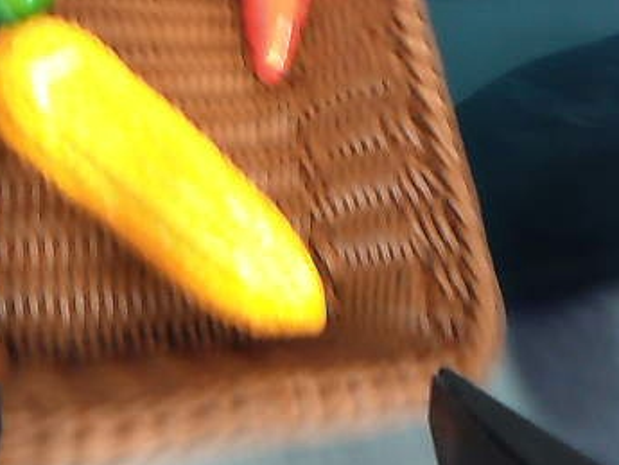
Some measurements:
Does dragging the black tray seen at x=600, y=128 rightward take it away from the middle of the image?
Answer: yes
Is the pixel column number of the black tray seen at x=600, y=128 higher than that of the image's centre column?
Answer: yes
